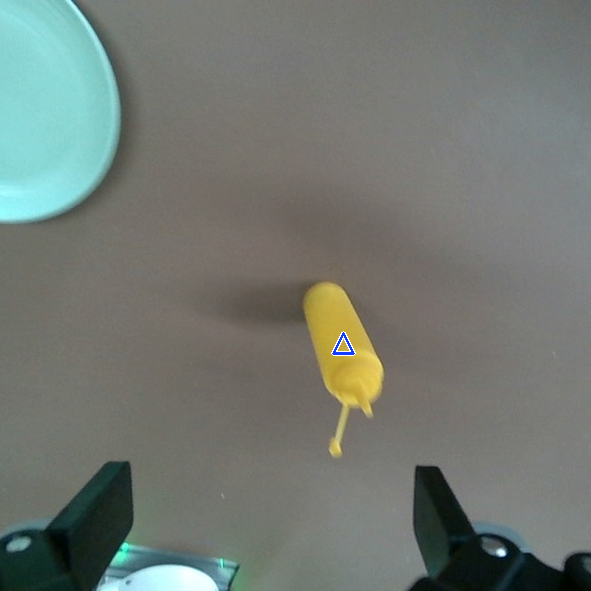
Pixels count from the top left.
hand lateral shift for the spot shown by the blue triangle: 40 millimetres to the right
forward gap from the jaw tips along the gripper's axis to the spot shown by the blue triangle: 230 millimetres
